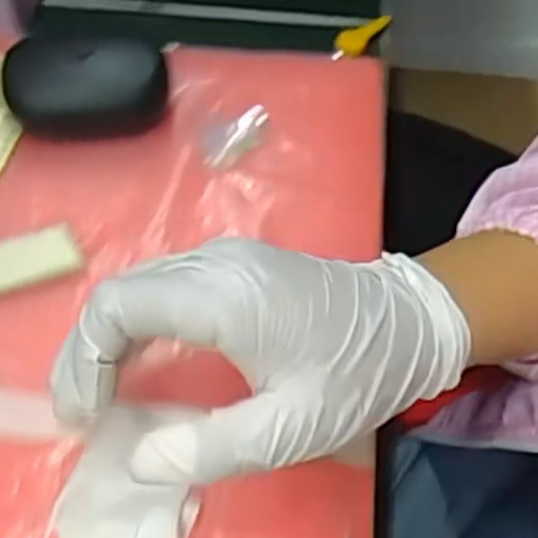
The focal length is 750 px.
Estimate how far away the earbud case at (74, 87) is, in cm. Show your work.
Edges: (1, 85), (168, 85)
Real size ≈ 8.5 cm
Apparent size = 168 - 1 = 167 px
Depth = focal length × real size / apparent size = 750 × 8.5 / 167 = 38.2 cm
